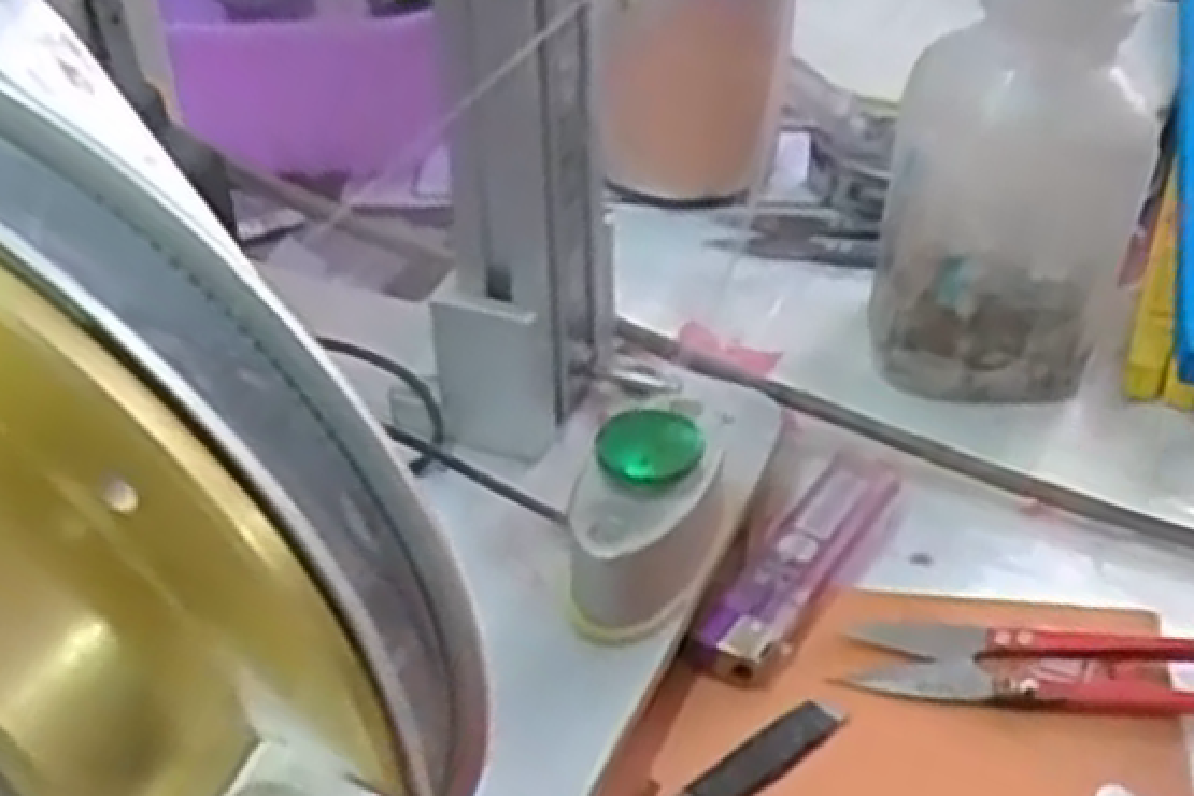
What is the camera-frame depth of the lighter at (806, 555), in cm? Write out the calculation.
Opposite edges: (875, 462), (716, 674)
Actual size across the line of sight ~ 6.5 cm
Size in the image = sqrt((875 - 716)**2 + (674 - 462)**2) = 265 px
Focal length ~ 1560 px
Depth = focal length * actual size / size in the image = 1560 * 6.5 / 265 = 38.3 cm
